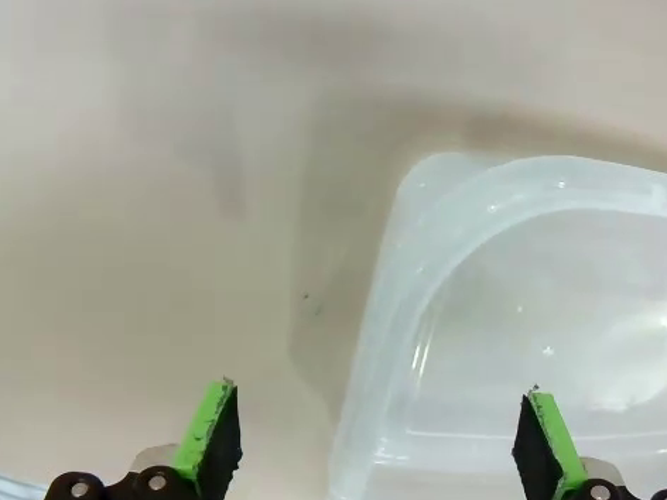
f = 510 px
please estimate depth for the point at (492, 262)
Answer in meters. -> I'd say 0.204 meters.
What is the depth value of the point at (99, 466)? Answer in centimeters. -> Roughly 24.1 centimeters from the viewpoint.
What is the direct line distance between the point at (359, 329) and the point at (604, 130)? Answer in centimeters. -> They're about 13.1 centimeters apart.
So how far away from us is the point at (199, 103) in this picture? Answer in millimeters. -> I'd say 172 millimeters.
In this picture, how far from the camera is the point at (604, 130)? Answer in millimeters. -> It's about 183 millimeters away.
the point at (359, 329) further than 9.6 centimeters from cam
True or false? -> true
